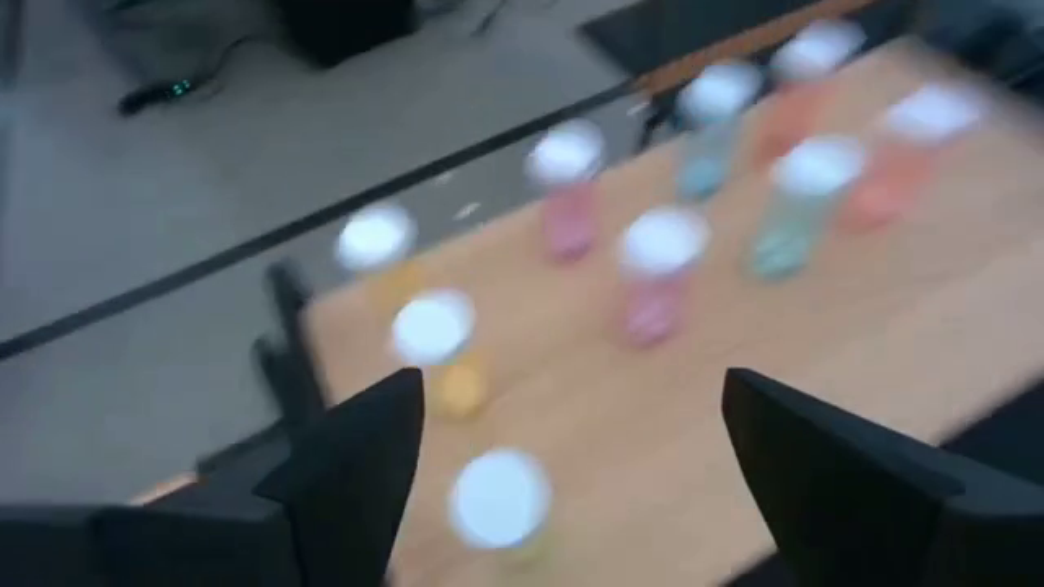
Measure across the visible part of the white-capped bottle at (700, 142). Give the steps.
True size ≈ 6.9 cm
Endpoints: (680, 199), (730, 63)
Size in pixels = √((730 - 680)² + (199 - 63)²) = 145 px
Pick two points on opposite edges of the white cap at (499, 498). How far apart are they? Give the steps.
True size ≈ 2.7 cm
Endpoints: (499, 449), (499, 547)
Size in pixels = 547 - 449 = 98 px
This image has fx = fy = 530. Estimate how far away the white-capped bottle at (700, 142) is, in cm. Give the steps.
Depth = focal length × true size / size in pixels = 530 × 6.9 / 145 = 25.2 cm
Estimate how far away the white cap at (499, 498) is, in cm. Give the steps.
Depth = focal length × true size / size in pixels = 530 × 2.7 / 98 = 14.6 cm
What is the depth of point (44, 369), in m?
1.440
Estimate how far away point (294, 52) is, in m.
2.127
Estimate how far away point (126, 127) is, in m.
1.989
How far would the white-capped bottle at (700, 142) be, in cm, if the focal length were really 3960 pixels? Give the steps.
Depth = focal length × true size / size in pixels = 3960 × 6.9 / 145 = 188.4 cm
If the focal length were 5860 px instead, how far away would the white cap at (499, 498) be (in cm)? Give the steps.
Depth = focal length × true size / size in pixels = 5860 × 2.7 / 98 = 161.4 cm
